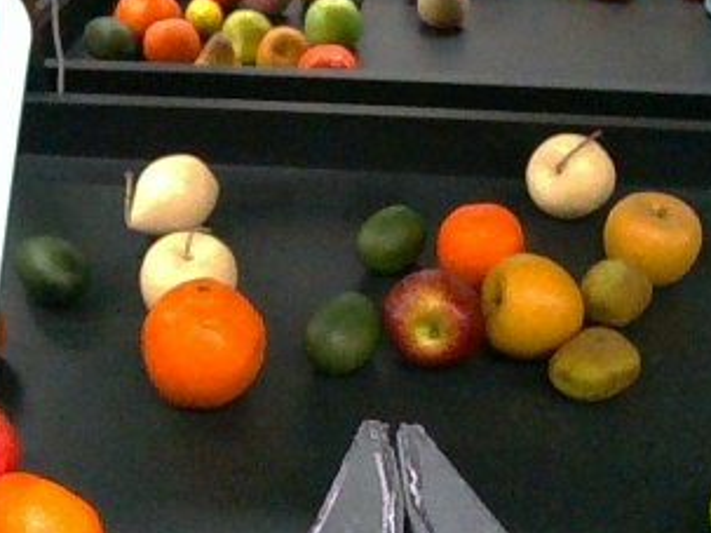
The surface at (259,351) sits 71.3 centimetres from the camera.
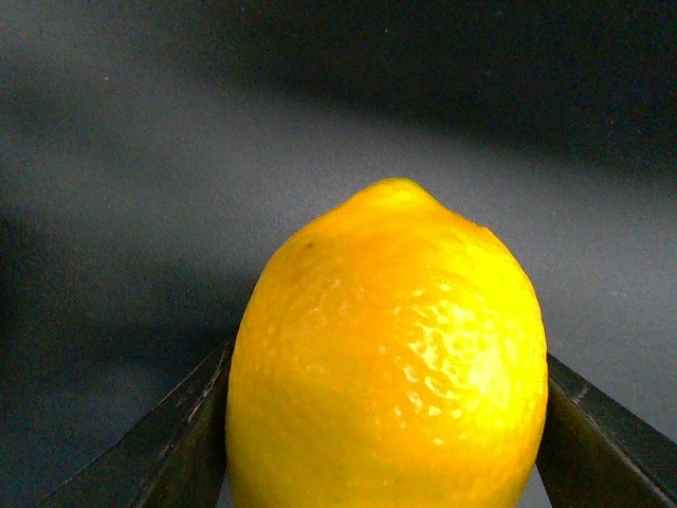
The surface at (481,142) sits 12.4 centimetres from the camera.
